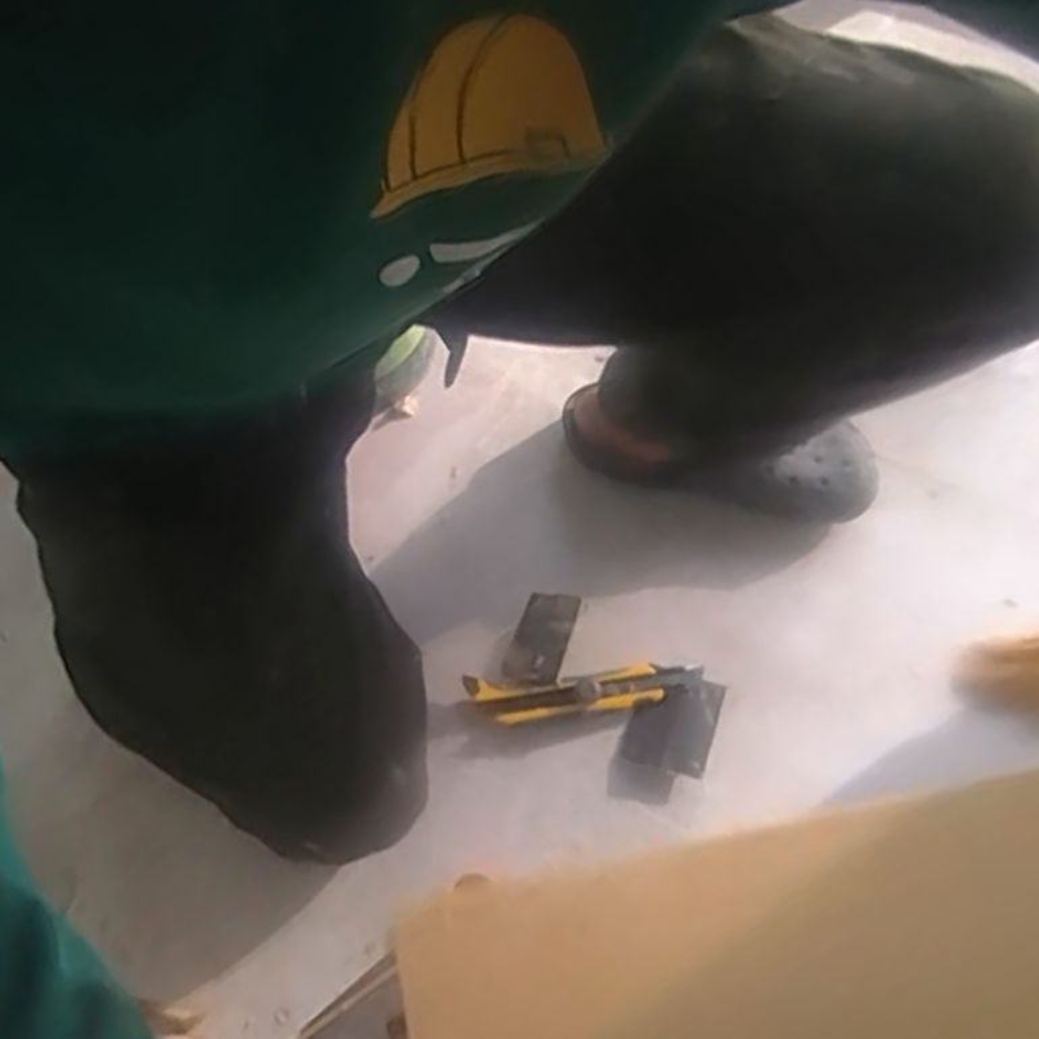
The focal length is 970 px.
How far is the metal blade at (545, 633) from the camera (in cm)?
77.2
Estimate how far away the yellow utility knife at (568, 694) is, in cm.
75.4
